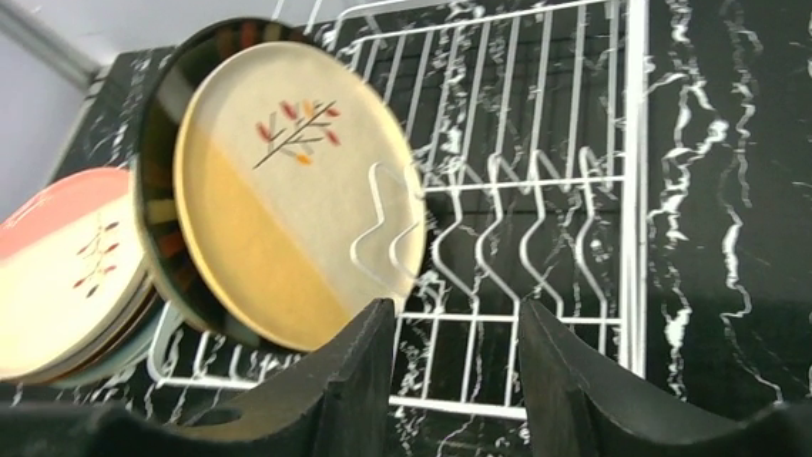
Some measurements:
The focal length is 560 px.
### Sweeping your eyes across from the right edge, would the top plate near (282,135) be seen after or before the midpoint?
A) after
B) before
A) after

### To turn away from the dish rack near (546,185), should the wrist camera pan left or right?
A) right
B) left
B) left

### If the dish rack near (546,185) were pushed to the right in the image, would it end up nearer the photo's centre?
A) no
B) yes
A) no

